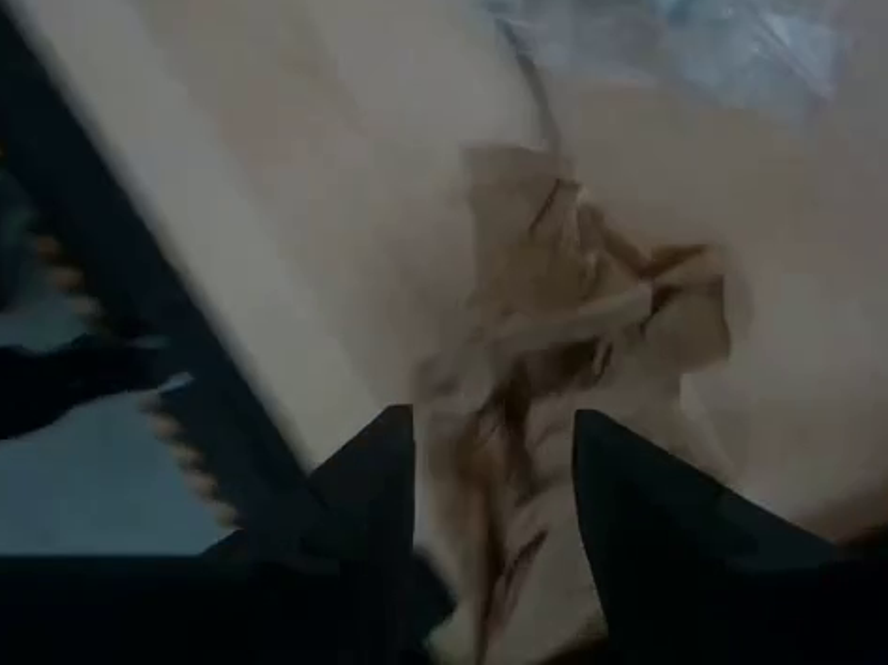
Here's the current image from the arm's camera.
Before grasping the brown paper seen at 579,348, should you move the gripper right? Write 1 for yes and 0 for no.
1

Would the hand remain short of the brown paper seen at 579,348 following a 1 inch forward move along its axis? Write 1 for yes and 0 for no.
1

